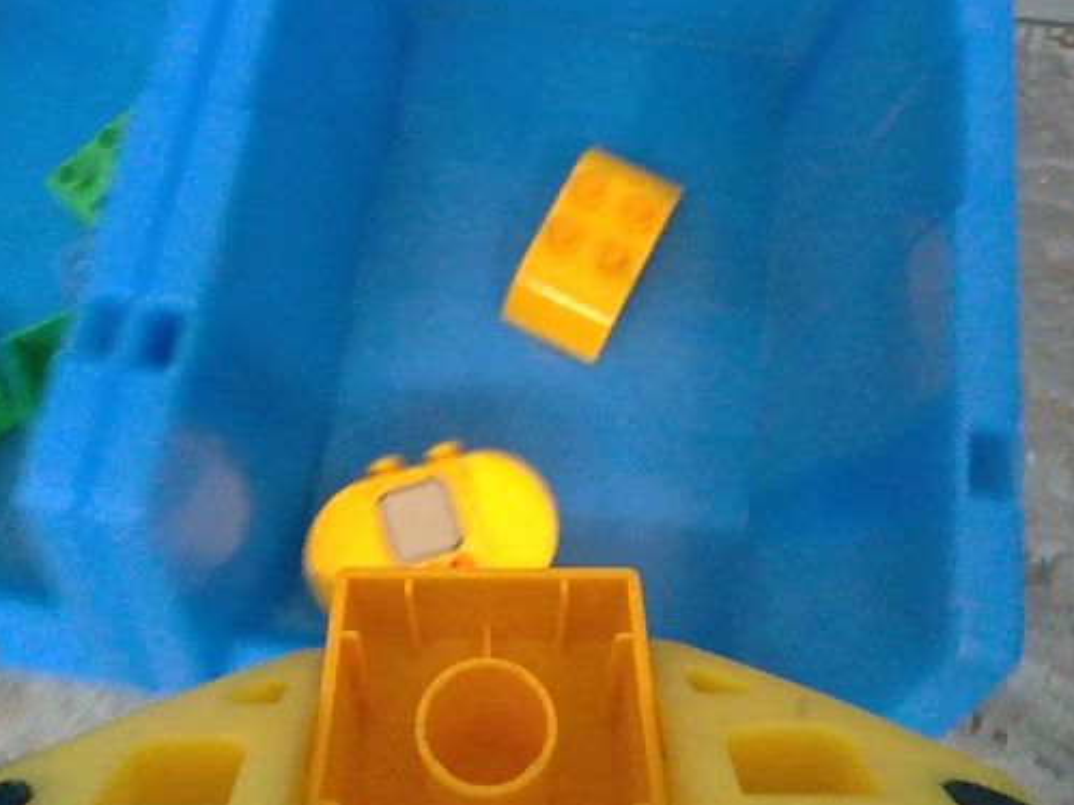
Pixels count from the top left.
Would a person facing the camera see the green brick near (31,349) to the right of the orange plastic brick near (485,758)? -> yes
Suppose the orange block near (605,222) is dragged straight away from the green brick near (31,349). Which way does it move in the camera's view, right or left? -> right
